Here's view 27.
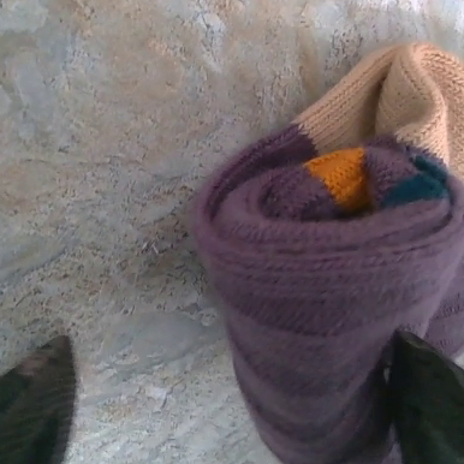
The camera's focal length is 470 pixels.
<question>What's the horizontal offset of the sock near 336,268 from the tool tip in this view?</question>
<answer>right by 0.016 m</answer>
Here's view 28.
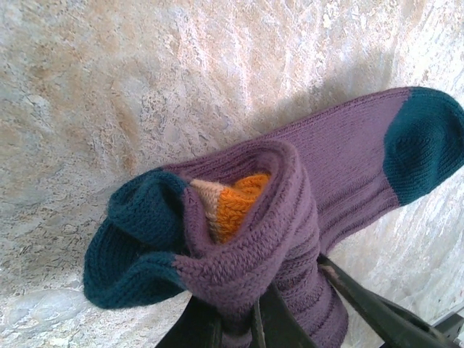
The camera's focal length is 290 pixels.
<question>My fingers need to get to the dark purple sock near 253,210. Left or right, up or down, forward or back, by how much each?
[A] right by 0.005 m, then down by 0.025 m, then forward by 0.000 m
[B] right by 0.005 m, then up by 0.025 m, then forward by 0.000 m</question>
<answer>B</answer>
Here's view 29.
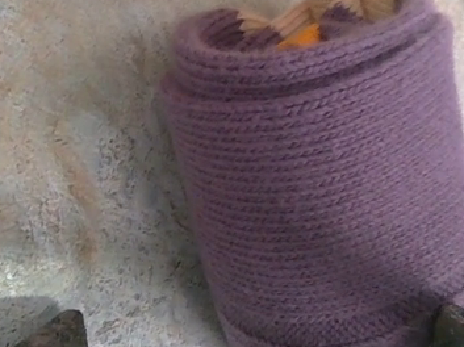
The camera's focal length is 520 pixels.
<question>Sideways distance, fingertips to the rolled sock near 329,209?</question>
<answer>right by 0.011 m</answer>
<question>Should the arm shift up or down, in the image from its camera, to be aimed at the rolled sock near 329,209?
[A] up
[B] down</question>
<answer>A</answer>
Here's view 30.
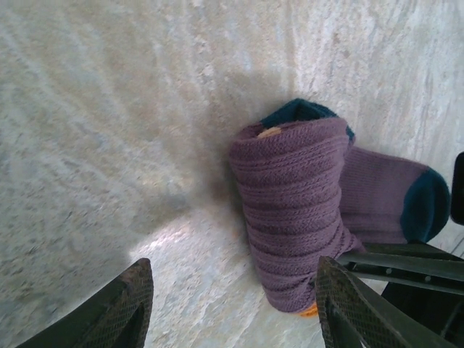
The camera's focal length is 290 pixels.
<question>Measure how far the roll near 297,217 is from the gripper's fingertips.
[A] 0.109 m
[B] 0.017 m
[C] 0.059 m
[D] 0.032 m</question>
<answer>D</answer>
